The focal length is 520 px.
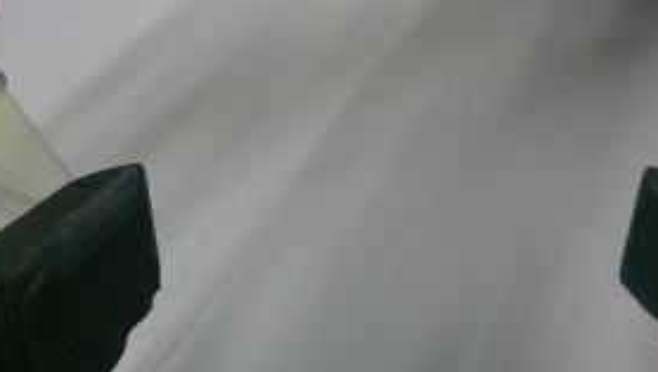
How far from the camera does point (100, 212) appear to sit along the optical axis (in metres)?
0.082

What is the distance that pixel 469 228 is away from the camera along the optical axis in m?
0.177

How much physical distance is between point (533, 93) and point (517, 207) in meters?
0.066

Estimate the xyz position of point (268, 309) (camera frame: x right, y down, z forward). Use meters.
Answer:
(-0.020, 0.041, 0.170)

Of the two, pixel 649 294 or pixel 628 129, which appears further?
pixel 628 129

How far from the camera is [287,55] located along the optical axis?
27.3 cm

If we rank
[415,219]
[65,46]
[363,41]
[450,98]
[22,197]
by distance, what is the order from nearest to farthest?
[22,197], [415,219], [450,98], [363,41], [65,46]

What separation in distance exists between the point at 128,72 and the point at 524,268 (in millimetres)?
232

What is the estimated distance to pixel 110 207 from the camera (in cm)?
8.4

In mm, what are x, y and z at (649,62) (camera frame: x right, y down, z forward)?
(141, -54, 220)

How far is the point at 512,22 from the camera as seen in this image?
25.8 centimetres

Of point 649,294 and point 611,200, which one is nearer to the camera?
point 649,294

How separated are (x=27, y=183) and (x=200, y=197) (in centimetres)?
6.8

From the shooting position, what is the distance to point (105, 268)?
0.082 metres

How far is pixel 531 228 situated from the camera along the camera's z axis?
0.172 metres

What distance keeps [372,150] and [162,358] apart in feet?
0.364

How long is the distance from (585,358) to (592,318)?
1.3 cm

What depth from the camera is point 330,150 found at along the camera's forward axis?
0.217 meters

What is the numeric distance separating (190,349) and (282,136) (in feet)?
0.333

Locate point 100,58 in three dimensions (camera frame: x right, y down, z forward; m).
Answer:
(-0.131, -0.073, 0.306)

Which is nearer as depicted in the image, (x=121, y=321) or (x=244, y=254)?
(x=121, y=321)

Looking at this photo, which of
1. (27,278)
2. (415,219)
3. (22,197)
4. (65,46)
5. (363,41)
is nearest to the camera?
(27,278)

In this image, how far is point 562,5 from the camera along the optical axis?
262mm
